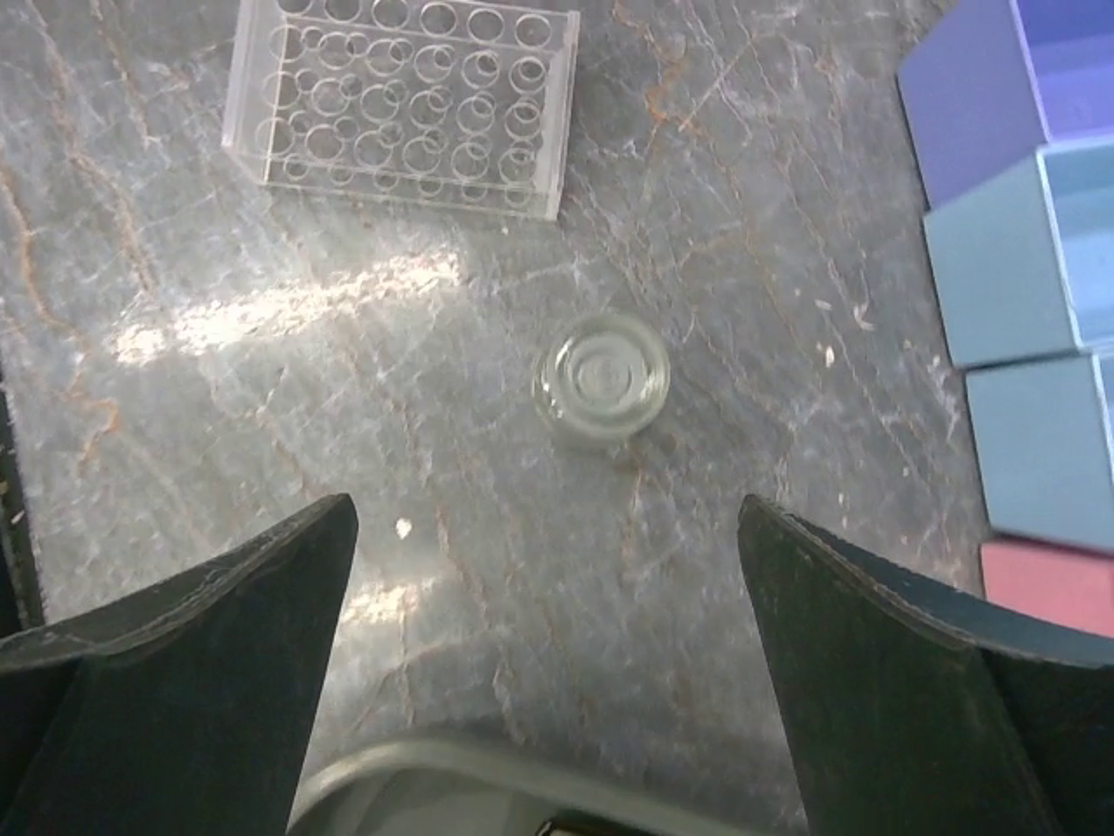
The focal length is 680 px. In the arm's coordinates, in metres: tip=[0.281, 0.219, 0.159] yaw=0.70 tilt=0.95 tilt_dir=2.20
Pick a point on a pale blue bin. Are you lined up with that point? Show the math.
Pale blue bin: at (1022, 248)
Where the gripper would land, going straight down: (517, 496)
Offset right in the picture ≈ 0.187 m
Offset up in the picture ≈ 0.092 m
Picture right, in the arm's axes = (cos(yaw), sin(yaw)) = (cos(0.70), sin(0.70)) = (0.765, 0.644)
Picture up, in the arm's axes = (-sin(yaw), cos(yaw)) = (-0.644, 0.765)
Move = offset right · picture right + offset up · picture up = 0.187 · (0.765, 0.644) + 0.092 · (-0.644, 0.765) = (0.084, 0.191) m
Goal = tip + move = (0.281, 0.219) + (0.084, 0.191) = (0.365, 0.410) m
Distance to move = √(0.084² + 0.191²) = 0.209 m
Lined up (within 0.02 m)? 0.209 ≥ 0.02, so no
